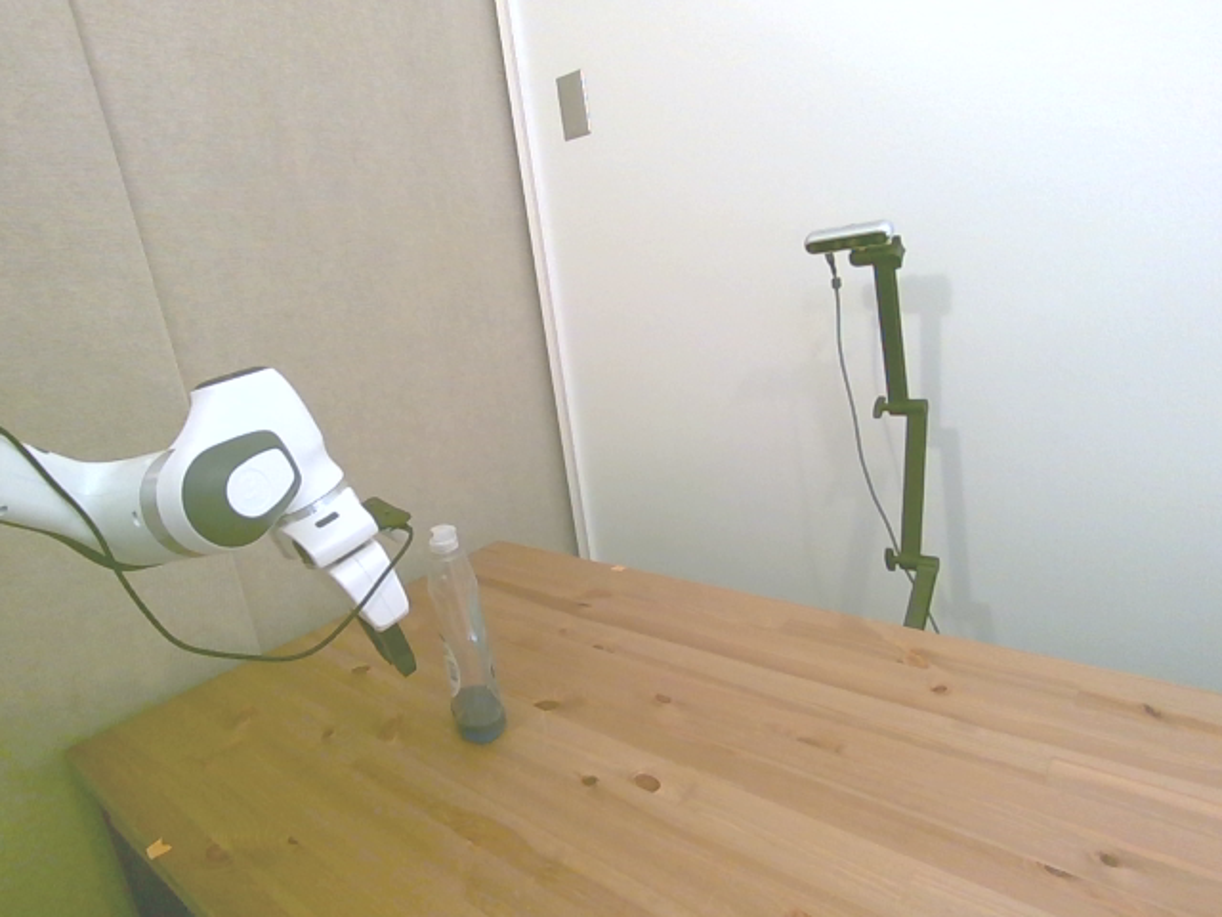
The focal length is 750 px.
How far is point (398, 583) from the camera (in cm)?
68.9
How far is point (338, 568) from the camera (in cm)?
66.7
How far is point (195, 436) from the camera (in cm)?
60.7
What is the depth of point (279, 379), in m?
0.677
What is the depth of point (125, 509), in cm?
60.3
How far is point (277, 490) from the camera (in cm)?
62.8
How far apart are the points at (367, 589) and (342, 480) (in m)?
0.112
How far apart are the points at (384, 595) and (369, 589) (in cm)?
1.5
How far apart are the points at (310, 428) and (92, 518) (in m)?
0.183
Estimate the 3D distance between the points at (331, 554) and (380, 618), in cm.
7.4
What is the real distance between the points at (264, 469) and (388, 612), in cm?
16.9
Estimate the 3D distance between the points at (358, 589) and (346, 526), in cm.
5.7
